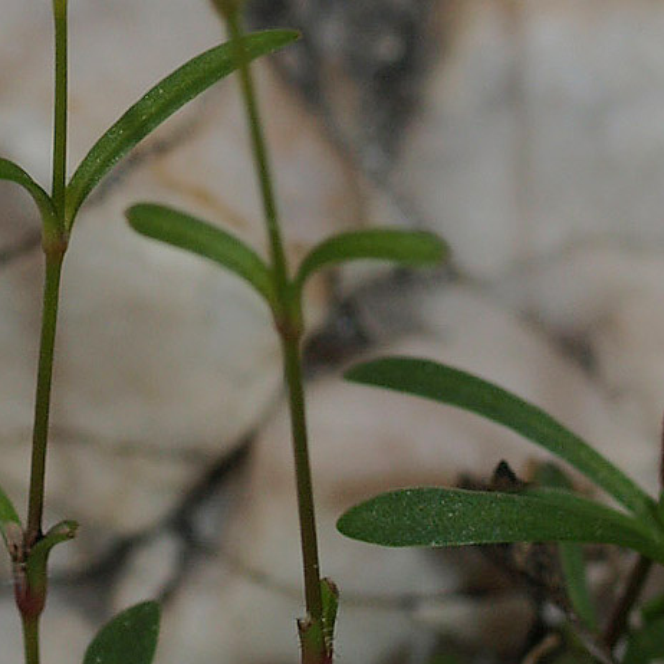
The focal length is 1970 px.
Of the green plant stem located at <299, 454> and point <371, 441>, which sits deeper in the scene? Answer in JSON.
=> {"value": "point <371, 441>"}
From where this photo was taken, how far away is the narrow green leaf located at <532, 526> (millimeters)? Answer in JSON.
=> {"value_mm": 115}
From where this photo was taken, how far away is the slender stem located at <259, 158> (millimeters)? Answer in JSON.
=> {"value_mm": 95}
